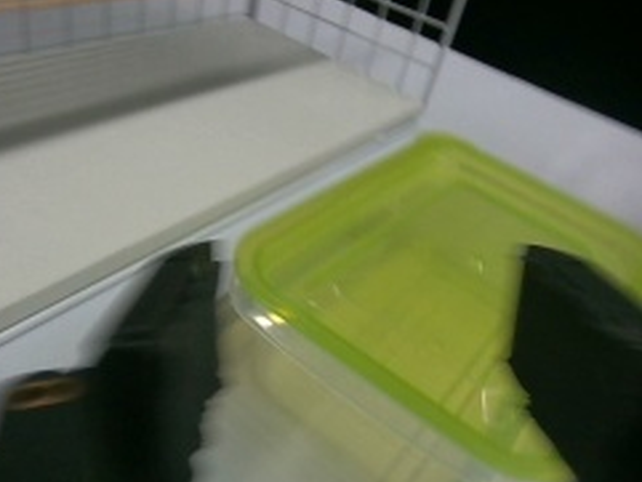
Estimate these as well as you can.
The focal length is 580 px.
> Pixel (86, 230) is how far from the camera?
It's 8.2 inches away.
> How far does pixel (67, 318) lie from the point of view of this shot?
About 7.6 inches.
> Between pixel (616, 315) and pixel (432, 366), which is at greater depth?
Farther: pixel (432, 366)
> Judging from the image, how far is pixel (67, 318) from pixel (70, 206)?
It's about 1.8 inches.
